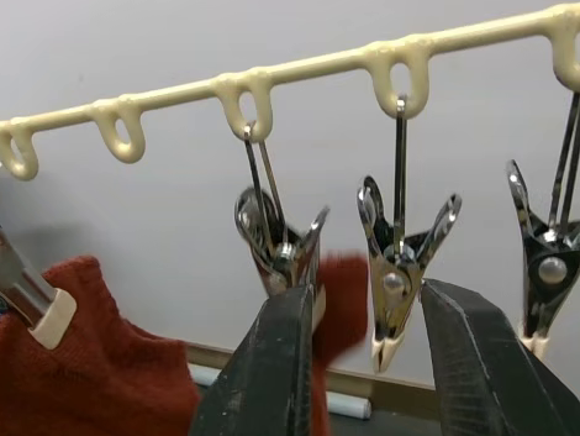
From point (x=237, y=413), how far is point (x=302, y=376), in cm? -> 1.1 centimeters
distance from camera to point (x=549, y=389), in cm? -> 6.4 centimeters
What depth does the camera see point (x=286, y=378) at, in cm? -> 6.9 centimeters
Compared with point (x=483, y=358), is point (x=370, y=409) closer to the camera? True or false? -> false
